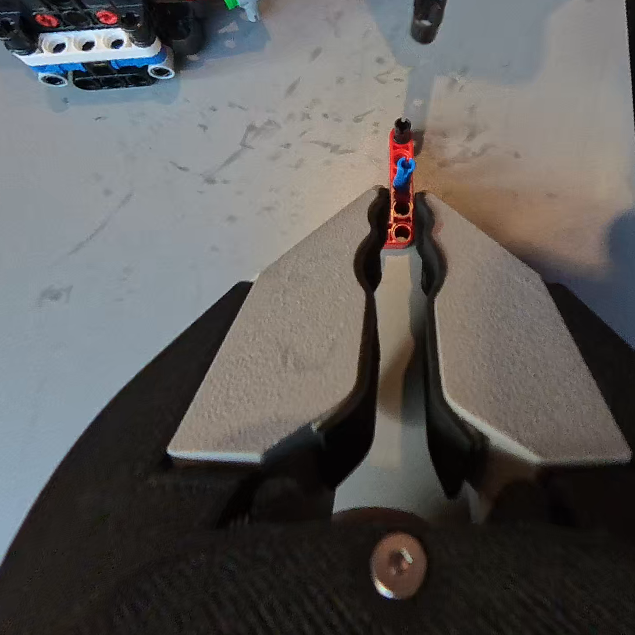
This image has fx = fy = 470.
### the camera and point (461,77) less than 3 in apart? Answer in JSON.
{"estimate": false}

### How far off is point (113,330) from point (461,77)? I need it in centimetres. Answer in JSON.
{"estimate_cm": 13.9}

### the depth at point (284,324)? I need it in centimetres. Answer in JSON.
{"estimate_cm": 8.9}

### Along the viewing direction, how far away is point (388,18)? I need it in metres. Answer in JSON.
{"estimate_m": 0.151}

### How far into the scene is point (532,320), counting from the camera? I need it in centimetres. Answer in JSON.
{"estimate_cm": 8.2}

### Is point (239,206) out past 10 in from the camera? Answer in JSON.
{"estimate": false}

